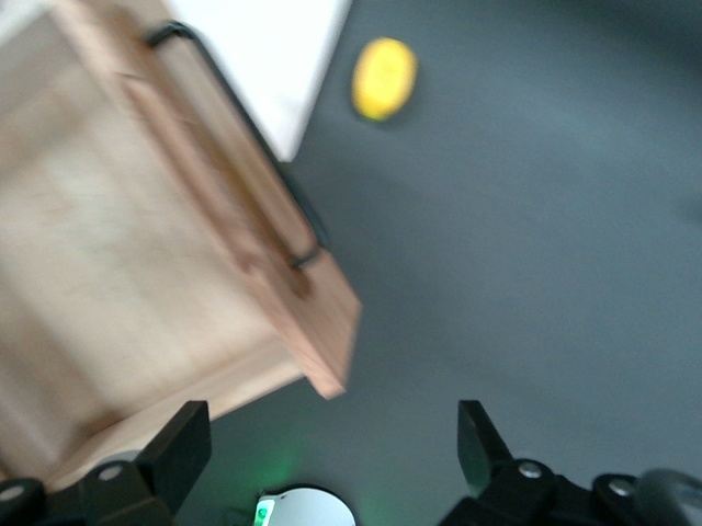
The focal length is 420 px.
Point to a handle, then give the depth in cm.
[251, 124], 26 centimeters

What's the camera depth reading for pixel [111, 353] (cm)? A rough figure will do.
37 centimeters

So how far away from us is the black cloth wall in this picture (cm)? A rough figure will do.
No black cloth wall in view

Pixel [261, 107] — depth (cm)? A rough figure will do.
50 centimeters

